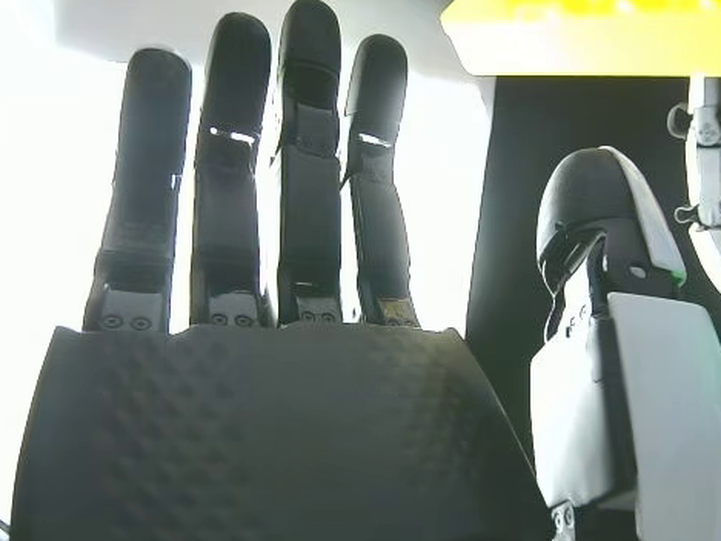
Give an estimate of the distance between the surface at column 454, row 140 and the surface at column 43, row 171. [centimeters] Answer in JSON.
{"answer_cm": 40.1}
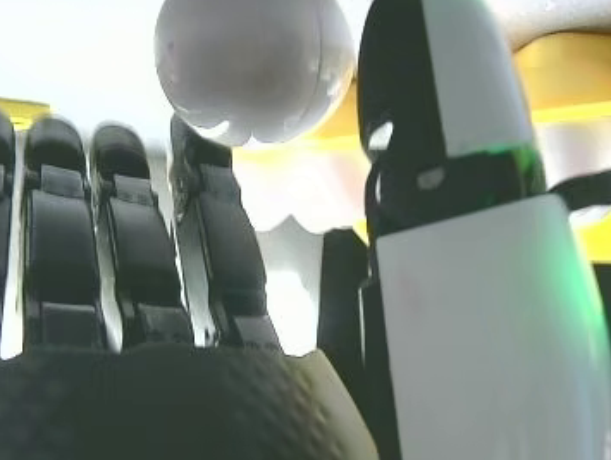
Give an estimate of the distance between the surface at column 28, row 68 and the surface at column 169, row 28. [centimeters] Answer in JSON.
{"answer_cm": 13.1}
